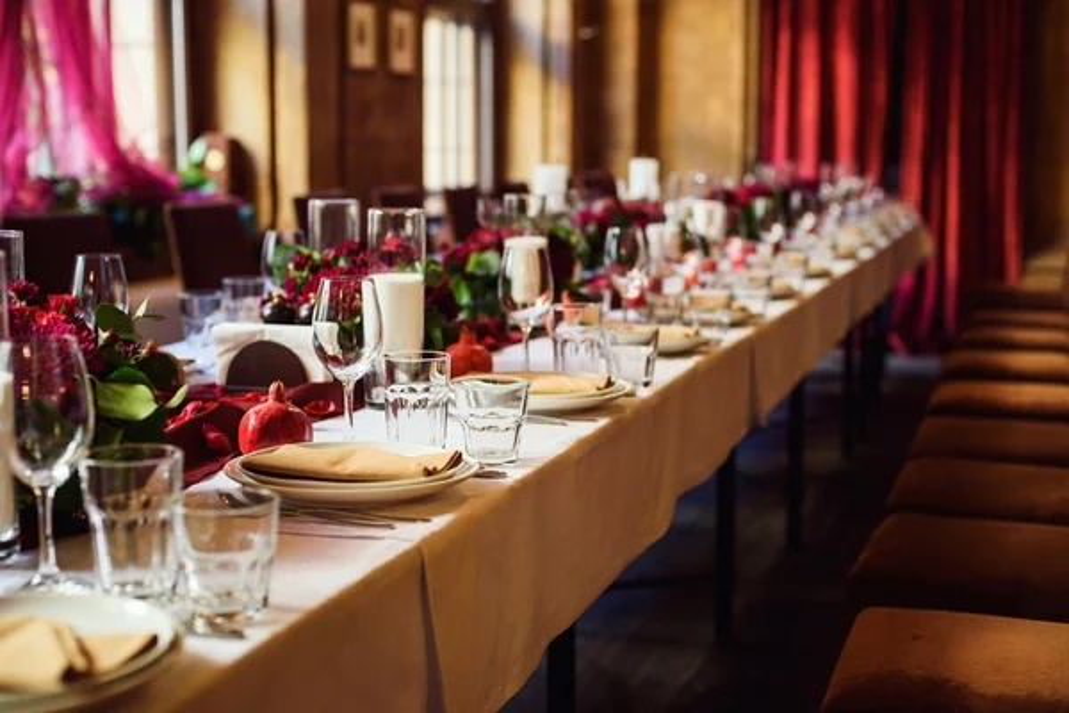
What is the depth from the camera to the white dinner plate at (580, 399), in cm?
217.5
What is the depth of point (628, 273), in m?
3.215
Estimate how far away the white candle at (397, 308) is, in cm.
228.3
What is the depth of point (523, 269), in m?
2.545
